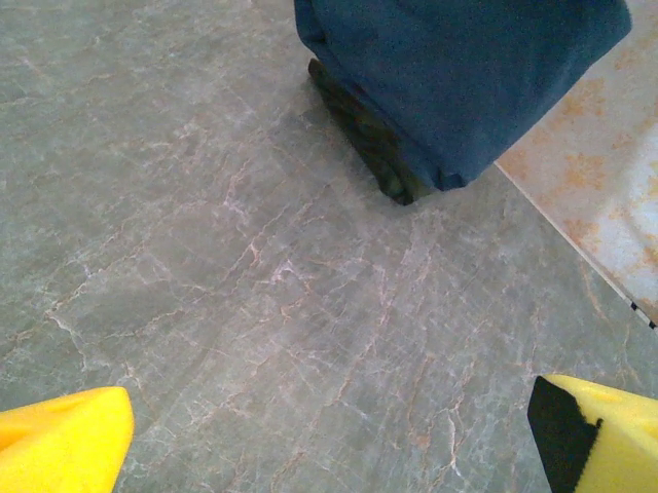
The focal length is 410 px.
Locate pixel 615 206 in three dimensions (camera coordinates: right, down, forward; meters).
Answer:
(0.377, -0.053, 0.519)

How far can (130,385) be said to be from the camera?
0.787 feet

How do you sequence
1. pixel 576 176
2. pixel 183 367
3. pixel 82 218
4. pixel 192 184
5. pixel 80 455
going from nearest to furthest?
pixel 80 455 → pixel 183 367 → pixel 82 218 → pixel 192 184 → pixel 576 176

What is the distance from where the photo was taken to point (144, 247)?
28.7 centimetres

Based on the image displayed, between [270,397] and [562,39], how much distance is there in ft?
1.00

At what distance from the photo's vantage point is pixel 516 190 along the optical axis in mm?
512

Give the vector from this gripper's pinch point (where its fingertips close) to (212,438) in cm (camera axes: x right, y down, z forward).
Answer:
(-6.9, 8.0, 14.9)

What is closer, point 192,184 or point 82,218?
point 82,218

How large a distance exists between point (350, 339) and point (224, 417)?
10.8 cm

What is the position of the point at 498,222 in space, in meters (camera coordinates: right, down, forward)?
(0.200, -0.029, 0.462)

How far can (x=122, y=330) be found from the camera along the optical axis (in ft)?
0.83

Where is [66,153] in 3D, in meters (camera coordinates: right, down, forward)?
(-0.193, -0.071, 0.301)

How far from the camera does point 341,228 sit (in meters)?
0.37

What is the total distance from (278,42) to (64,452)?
1.625ft

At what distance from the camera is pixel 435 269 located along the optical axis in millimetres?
385

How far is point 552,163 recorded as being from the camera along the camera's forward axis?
552mm

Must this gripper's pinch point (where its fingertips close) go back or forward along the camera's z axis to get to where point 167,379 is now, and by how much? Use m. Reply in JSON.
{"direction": "forward", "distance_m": 0.156}

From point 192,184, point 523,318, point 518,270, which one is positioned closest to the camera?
point 192,184

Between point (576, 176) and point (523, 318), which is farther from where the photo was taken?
point (576, 176)

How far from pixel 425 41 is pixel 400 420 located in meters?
0.27

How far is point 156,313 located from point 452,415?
23.3 centimetres

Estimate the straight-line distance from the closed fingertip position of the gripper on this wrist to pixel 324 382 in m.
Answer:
0.20

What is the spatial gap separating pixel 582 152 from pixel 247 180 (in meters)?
0.44

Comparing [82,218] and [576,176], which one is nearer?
[82,218]

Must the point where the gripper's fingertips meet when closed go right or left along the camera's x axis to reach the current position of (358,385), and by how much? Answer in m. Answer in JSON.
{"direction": "right", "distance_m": 0.024}

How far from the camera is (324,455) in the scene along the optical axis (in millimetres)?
262

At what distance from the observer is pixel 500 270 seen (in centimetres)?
42.0
